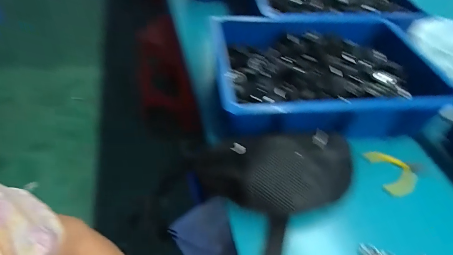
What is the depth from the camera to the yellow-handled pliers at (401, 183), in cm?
50.4
